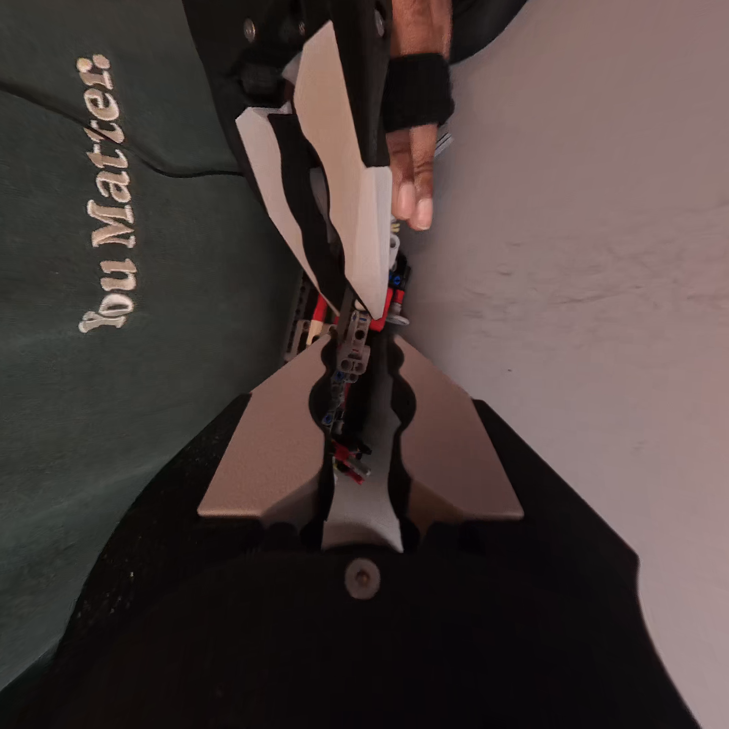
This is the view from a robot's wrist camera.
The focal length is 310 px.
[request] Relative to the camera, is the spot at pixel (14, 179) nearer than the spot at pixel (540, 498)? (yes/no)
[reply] No.
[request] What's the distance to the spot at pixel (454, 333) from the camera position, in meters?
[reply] 0.183
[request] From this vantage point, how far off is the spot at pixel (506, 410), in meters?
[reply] 0.160
